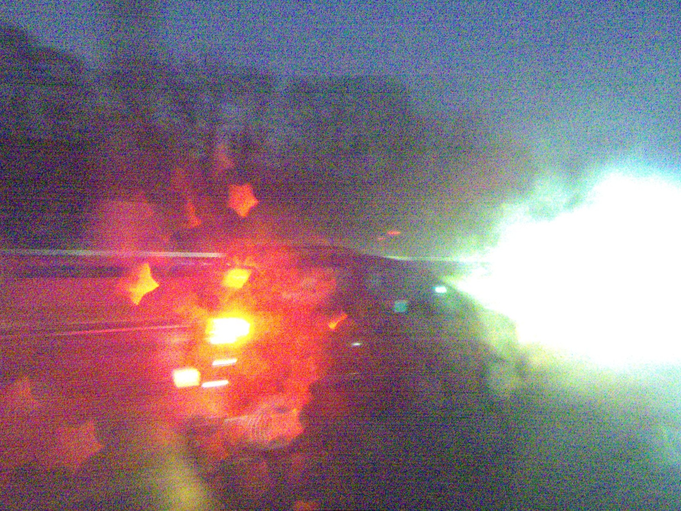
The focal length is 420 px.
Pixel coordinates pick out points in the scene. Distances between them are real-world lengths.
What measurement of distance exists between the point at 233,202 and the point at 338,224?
10.9m

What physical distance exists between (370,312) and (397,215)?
45835 millimetres

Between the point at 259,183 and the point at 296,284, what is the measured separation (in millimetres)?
43506

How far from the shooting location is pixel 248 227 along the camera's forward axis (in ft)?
128

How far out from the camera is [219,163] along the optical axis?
52.6m

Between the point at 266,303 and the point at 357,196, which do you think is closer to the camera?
the point at 266,303

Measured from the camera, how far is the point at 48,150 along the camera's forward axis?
146 ft

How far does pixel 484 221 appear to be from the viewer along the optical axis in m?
55.1

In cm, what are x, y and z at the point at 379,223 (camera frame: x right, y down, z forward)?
(440, -353, 4798)

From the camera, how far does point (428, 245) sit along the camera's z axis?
1495cm

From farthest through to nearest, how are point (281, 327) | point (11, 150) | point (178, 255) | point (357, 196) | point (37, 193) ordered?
1. point (357, 196)
2. point (11, 150)
3. point (37, 193)
4. point (281, 327)
5. point (178, 255)

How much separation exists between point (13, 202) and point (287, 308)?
129ft

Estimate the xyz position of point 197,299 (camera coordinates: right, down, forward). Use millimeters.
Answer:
(-1292, 380, 3797)

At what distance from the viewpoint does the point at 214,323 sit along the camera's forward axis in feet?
9.59

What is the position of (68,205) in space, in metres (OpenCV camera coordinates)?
(-22.10, -3.91, 34.44)

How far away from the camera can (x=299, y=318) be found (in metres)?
3.16

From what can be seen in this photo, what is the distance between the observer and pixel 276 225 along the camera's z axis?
4149 centimetres

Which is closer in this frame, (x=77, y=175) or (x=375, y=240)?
(x=77, y=175)

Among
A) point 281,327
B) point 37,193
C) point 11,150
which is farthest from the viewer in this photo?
point 11,150

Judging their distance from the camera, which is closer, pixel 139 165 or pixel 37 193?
pixel 139 165

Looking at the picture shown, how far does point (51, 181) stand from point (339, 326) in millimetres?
41739

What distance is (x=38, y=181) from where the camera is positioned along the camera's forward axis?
114 ft

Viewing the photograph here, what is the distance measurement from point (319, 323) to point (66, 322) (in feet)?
5.58
